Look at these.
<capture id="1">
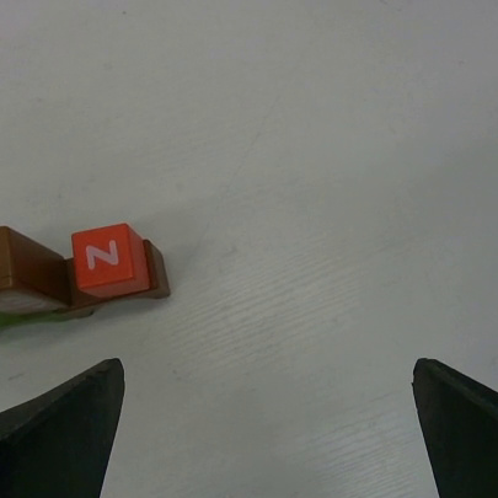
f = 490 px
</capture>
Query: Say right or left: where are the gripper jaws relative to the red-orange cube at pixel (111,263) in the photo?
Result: Right.
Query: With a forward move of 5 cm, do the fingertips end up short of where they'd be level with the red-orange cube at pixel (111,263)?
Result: Yep.
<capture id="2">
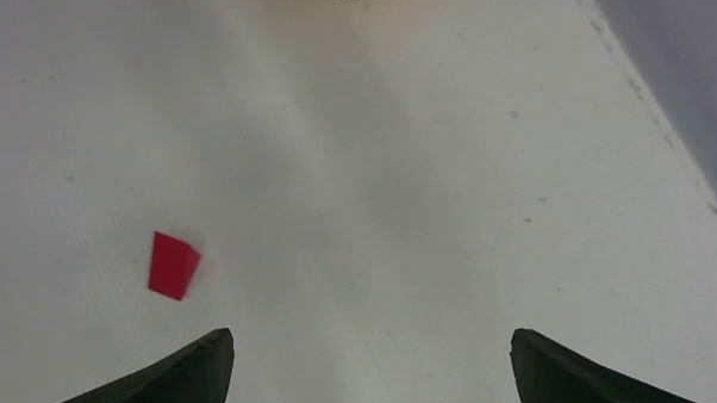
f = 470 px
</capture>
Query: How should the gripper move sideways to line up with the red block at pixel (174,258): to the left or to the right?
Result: Left.
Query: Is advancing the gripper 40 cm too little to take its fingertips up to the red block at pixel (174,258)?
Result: Nope.
